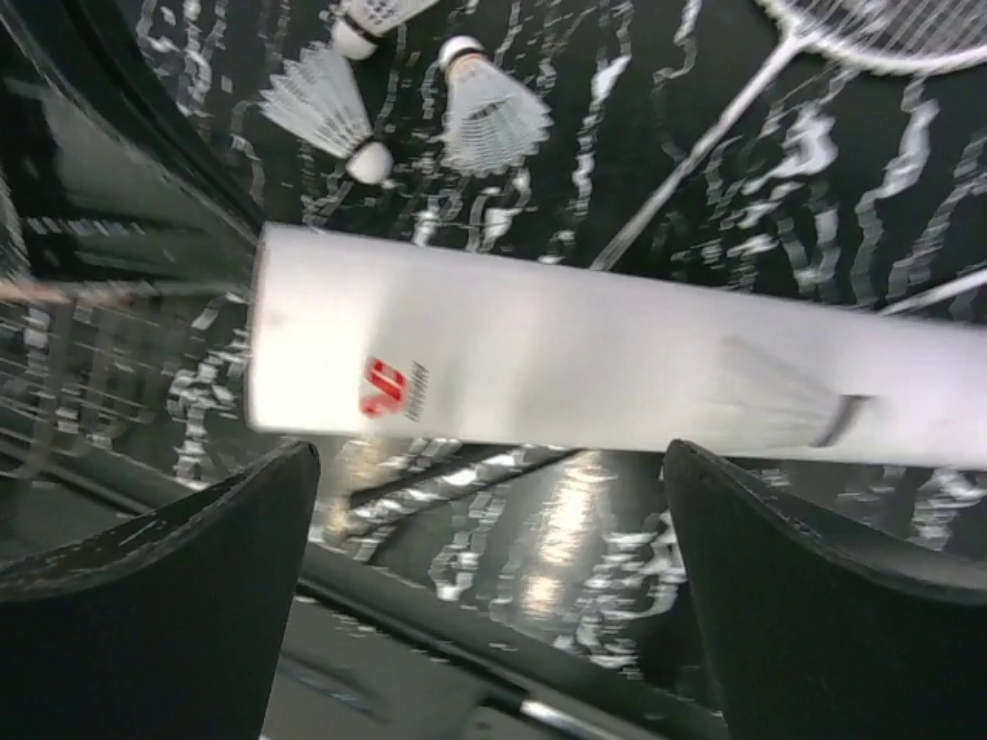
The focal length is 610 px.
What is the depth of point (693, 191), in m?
0.364
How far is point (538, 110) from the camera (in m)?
0.355
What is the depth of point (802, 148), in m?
0.349
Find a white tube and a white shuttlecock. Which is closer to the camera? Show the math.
White tube: pixel (512, 350), depth ≈ 19.3 cm
White shuttlecock: pixel (498, 122), depth ≈ 38.3 cm
Comparison: 19.3 < 38.3
Closer to the camera: white tube
